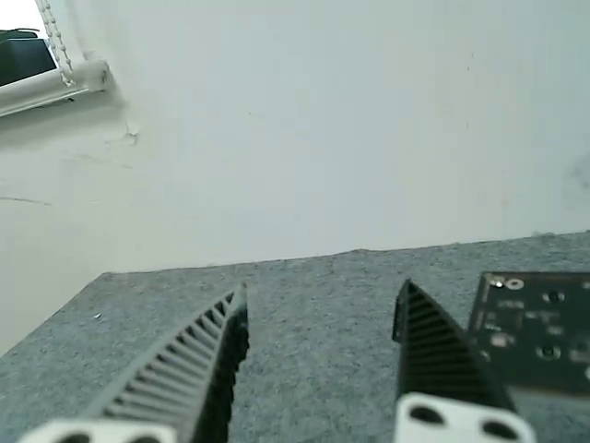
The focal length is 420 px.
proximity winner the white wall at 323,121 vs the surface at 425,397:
surface at 425,397
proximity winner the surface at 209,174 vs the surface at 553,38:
surface at 553,38
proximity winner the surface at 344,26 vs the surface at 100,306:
surface at 344,26
